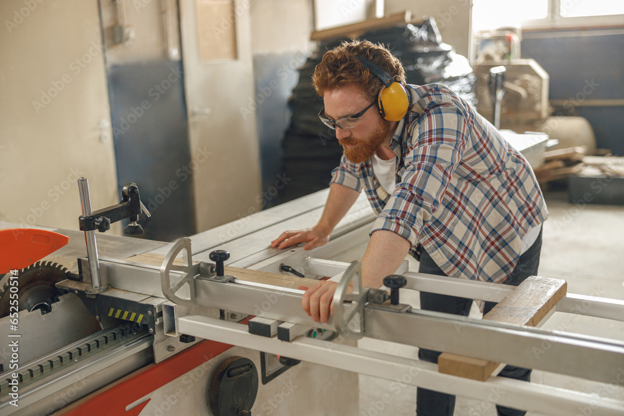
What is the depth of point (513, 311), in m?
1.122
